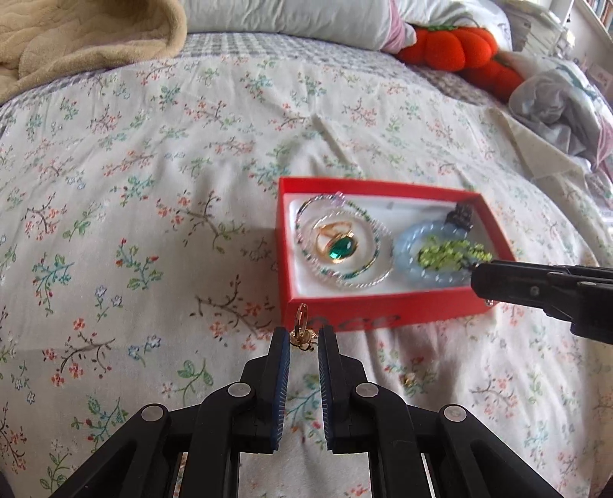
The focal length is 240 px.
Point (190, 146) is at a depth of 28 centimeters.
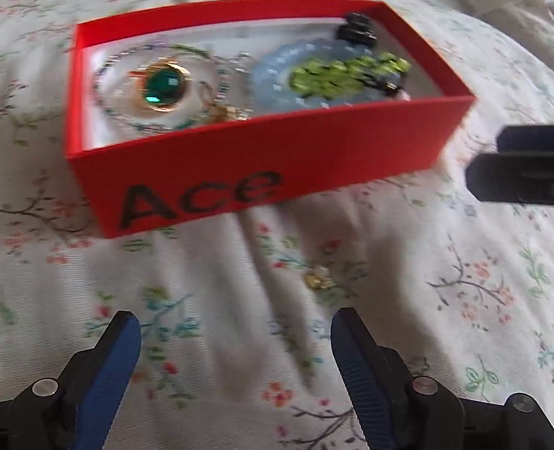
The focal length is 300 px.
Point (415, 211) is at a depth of 17 centimeters.
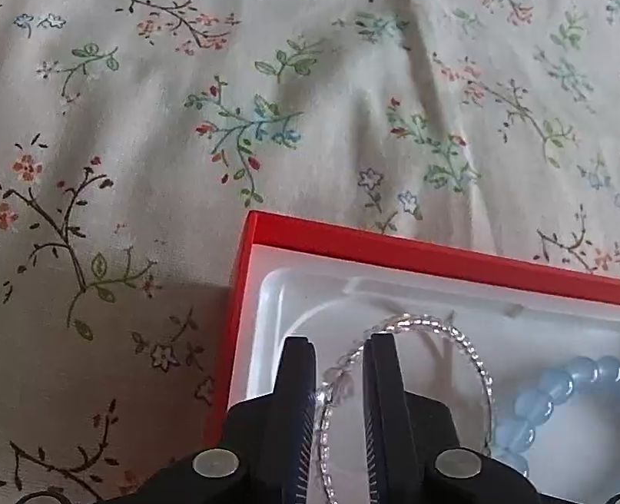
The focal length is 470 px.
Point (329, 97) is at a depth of 23 centimeters.
